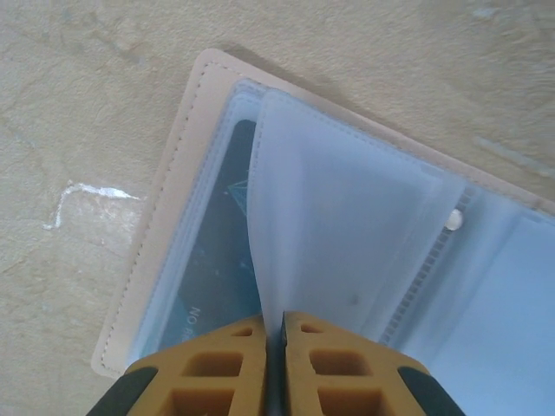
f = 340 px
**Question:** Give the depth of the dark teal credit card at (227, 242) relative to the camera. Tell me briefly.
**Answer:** Close to 100 mm.

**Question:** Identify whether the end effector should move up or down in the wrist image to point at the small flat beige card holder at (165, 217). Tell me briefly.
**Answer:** Head up to aim at the small flat beige card holder at (165, 217).

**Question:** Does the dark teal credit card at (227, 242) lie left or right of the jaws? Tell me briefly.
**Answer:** Left, judging by the image.

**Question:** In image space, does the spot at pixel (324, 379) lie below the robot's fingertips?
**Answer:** Yes.

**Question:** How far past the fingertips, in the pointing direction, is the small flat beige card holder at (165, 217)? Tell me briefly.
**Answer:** I'd say 22 mm.

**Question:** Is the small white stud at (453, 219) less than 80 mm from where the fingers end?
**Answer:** Yes

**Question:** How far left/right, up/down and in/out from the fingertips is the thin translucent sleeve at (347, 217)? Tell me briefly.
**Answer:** It needs 19 mm right, 27 mm up and 15 mm forward.

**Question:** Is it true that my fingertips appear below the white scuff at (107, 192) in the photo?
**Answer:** Yes.

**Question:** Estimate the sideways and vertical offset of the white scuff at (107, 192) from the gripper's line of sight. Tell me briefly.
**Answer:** Roughly 52 mm left and 29 mm up.

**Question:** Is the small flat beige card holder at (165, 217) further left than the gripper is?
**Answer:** Yes

